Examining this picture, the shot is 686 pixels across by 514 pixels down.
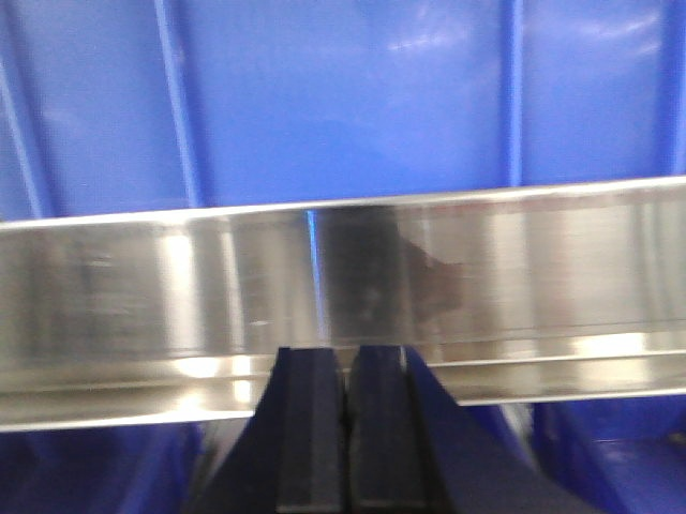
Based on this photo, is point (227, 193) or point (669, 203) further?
point (227, 193)

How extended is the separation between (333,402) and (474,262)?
0.410ft

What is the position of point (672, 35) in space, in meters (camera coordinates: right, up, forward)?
(0.121, 0.075, 0.195)

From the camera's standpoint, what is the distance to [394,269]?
20.0 cm

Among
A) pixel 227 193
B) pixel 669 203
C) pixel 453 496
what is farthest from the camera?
pixel 227 193

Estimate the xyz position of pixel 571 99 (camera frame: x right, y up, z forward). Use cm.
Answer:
(9.0, 5.5, 20.7)

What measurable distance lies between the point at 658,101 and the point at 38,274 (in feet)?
0.80

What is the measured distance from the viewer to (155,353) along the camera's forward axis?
21.4cm

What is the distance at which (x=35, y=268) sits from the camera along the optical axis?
8.07 inches

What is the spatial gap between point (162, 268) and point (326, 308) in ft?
0.21

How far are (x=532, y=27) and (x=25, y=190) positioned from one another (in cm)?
20.6

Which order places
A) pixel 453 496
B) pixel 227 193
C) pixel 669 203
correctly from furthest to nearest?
pixel 227 193 → pixel 669 203 → pixel 453 496

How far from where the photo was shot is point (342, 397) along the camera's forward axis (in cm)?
9.6

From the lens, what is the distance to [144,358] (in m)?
0.21

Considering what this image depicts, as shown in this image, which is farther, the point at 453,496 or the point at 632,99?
the point at 632,99

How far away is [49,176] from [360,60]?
0.13 meters

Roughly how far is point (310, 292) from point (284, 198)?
4.2cm

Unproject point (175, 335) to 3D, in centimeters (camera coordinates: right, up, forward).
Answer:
(-6.5, -3.8, 21.0)

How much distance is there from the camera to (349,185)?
0.21 meters

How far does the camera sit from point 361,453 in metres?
0.08

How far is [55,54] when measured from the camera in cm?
19.9

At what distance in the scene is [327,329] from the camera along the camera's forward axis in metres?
0.21

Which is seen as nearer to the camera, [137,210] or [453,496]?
[453,496]
